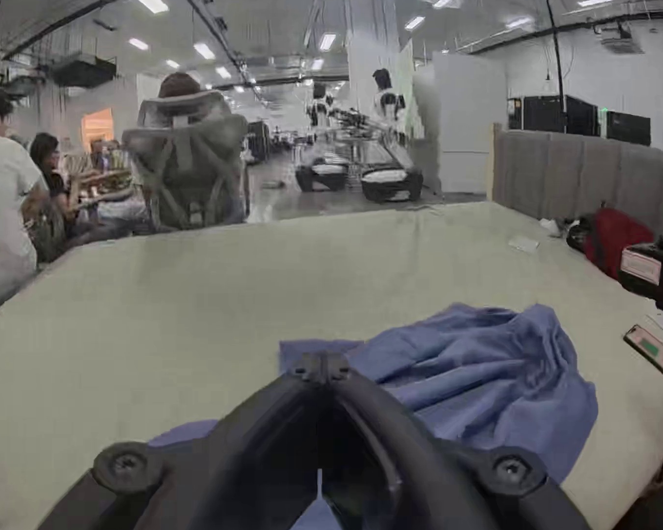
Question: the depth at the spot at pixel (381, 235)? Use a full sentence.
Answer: In camera coordinates, the spot at pixel (381, 235) has a depth of 862 millimeters.

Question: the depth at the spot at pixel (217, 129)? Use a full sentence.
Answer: In camera coordinates, the spot at pixel (217, 129) has a depth of 910 millimeters.

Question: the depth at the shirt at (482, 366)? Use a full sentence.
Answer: In camera coordinates, the shirt at (482, 366) has a depth of 317 millimeters.

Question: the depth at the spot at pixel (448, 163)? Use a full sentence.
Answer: In camera coordinates, the spot at pixel (448, 163) has a depth of 2964 millimeters.

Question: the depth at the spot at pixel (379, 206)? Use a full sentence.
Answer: In camera coordinates, the spot at pixel (379, 206) has a depth of 2934 millimeters.

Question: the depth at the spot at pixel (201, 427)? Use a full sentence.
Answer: In camera coordinates, the spot at pixel (201, 427) has a depth of 280 millimeters.

